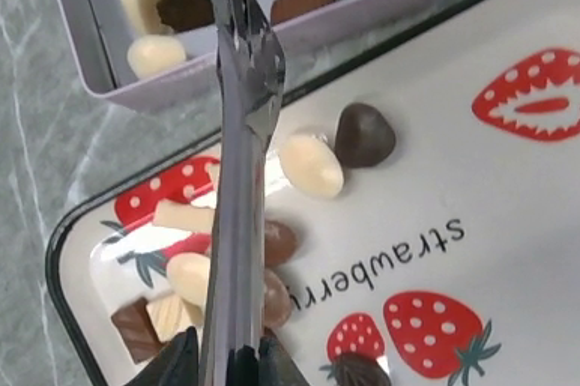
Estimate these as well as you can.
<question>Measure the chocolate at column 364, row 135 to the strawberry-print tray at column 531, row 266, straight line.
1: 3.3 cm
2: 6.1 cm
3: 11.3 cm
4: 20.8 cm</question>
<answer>3</answer>
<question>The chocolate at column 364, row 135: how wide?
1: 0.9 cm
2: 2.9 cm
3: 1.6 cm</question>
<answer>2</answer>
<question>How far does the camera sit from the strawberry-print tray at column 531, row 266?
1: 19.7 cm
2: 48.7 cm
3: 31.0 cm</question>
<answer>3</answer>
